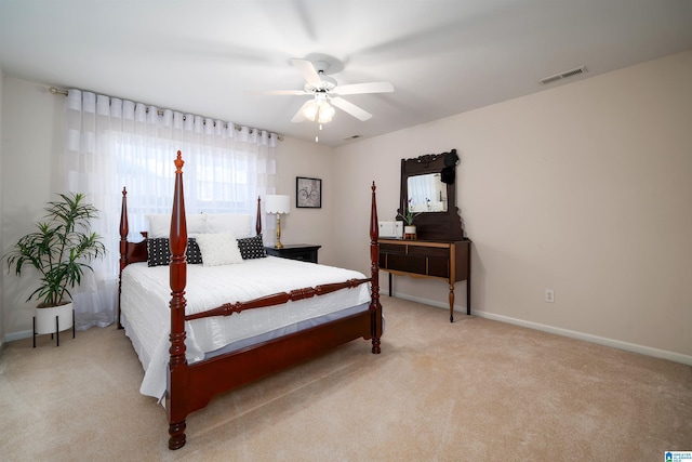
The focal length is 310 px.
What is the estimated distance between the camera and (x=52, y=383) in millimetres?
2117

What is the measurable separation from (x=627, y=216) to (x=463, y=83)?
188cm

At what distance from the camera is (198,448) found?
60.2 inches

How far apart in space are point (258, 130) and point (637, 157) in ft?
14.0

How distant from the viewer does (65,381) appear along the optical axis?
2.15m

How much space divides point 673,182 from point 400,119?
2.66m

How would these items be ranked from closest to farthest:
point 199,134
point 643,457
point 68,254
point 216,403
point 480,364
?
1. point 643,457
2. point 216,403
3. point 480,364
4. point 68,254
5. point 199,134

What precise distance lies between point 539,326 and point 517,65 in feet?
8.34

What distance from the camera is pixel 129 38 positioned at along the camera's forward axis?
221 centimetres

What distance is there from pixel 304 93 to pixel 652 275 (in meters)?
3.30

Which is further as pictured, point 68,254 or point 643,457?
point 68,254

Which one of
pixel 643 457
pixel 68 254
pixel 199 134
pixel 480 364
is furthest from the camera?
pixel 199 134

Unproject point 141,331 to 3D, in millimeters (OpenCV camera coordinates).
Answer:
(-1431, 702, 2131)

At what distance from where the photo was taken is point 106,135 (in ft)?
10.8

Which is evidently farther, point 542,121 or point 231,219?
point 231,219

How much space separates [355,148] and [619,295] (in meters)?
3.82

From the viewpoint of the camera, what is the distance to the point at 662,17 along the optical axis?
78.4 inches

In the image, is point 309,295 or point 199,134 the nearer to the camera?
point 309,295

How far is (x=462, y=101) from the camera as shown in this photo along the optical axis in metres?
3.38

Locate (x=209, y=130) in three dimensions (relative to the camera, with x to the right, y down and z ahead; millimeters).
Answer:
(-1781, -1309, 3973)

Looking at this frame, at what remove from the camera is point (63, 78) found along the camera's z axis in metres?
2.87

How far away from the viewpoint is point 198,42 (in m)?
2.27

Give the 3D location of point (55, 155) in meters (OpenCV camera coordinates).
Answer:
(-2.94, -0.77, 3.09)
